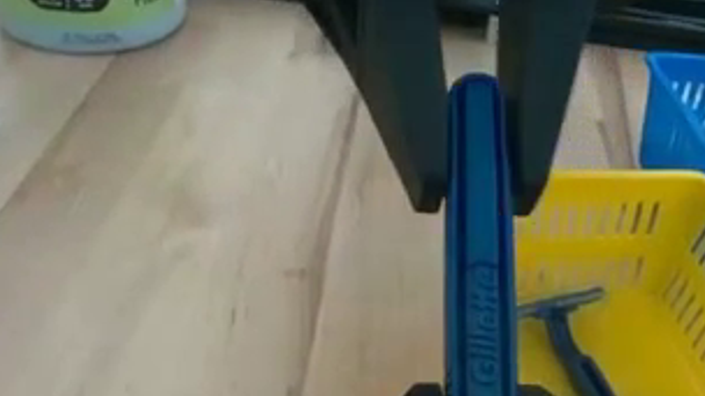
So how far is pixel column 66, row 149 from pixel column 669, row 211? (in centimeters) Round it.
About 27 centimeters apart.
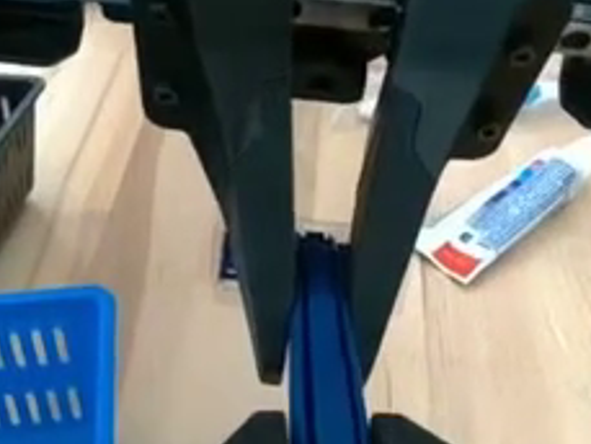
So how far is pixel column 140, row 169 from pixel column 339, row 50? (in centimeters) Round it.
About 23 centimeters apart.
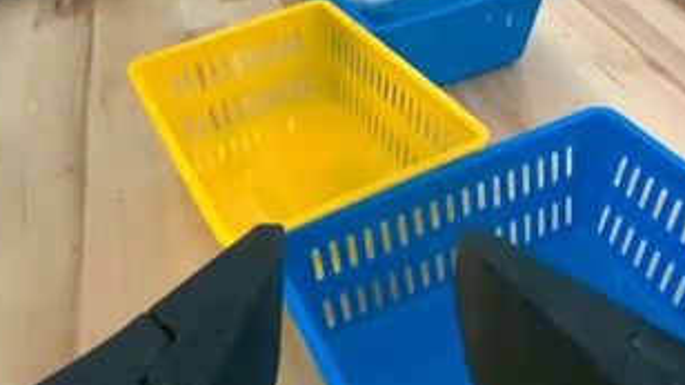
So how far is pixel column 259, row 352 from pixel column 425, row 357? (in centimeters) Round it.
About 21 centimeters apart.
